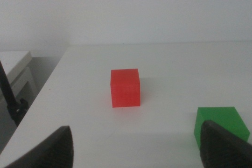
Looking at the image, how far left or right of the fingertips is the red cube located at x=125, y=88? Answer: left by 0.014 m
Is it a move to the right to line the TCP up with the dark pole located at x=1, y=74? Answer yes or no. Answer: no
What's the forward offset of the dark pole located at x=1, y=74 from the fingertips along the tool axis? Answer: 0.311 m
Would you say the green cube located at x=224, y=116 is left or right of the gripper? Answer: right
